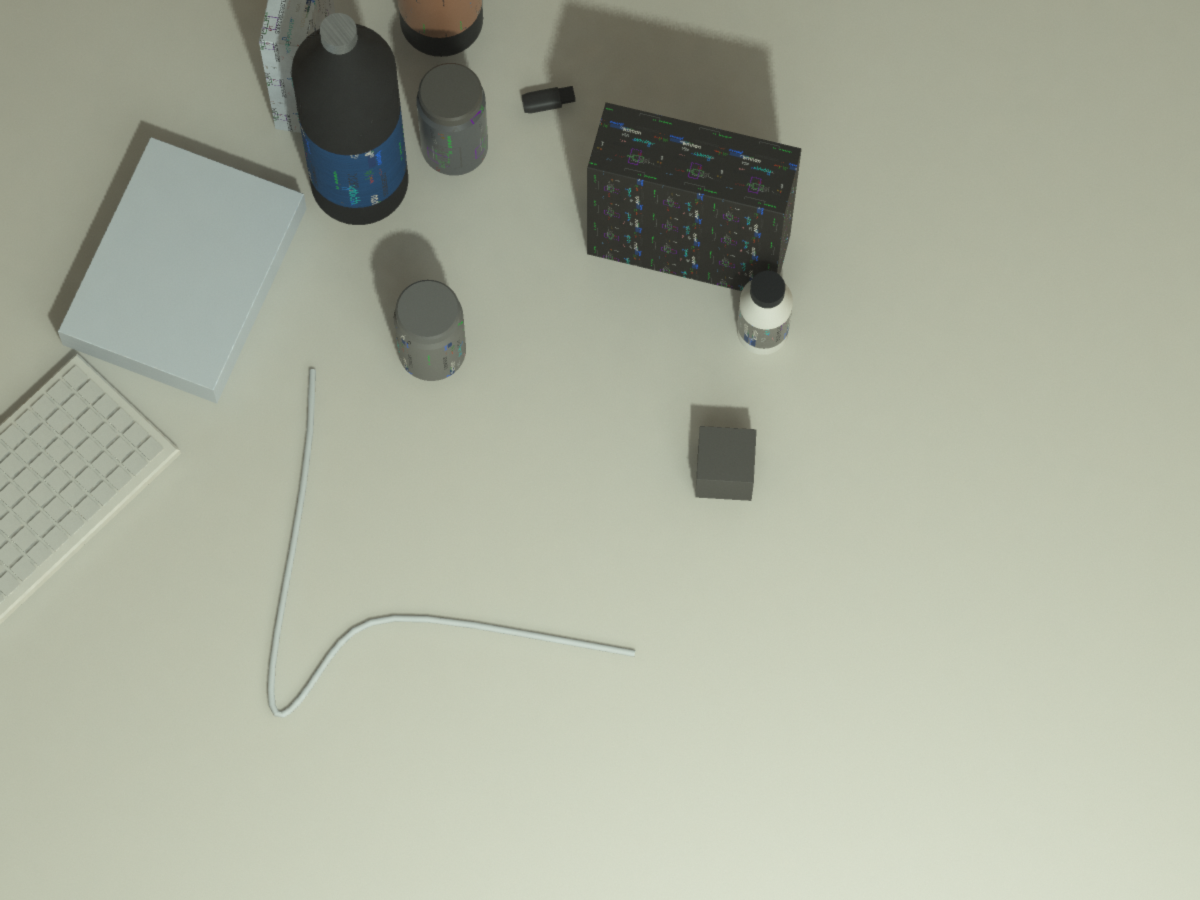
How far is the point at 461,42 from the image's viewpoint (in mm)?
3454

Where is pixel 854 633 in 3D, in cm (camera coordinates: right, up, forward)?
(21.9, -15.8, 329.2)

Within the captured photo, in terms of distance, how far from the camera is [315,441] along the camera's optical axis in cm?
334.8

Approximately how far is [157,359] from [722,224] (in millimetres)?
508

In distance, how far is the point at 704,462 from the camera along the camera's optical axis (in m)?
3.291

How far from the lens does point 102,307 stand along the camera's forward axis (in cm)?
335.1

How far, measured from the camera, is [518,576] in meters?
3.308

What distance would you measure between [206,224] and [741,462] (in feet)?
1.709

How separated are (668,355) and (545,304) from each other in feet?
0.390

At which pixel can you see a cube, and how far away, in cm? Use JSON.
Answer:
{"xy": [725, 463], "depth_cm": 329.1}

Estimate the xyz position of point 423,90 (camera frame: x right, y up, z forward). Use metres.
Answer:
(-0.153, 0.312, 3.327)

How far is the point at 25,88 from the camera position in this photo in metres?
3.459

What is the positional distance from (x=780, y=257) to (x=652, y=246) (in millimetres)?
114

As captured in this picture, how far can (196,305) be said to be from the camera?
10.999 feet

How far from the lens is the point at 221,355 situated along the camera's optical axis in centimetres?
333.7
